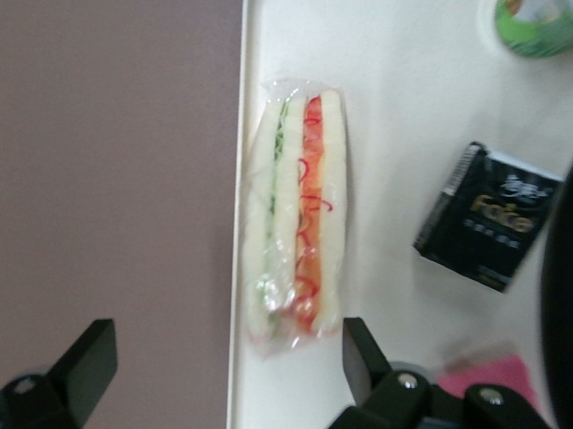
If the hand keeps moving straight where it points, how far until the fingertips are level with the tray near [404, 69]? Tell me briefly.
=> 93mm forward.
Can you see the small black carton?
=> Yep.
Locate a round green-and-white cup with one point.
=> [531, 4]
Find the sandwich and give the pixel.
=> [295, 211]
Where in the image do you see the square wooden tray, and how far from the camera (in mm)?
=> I can't see the square wooden tray here.
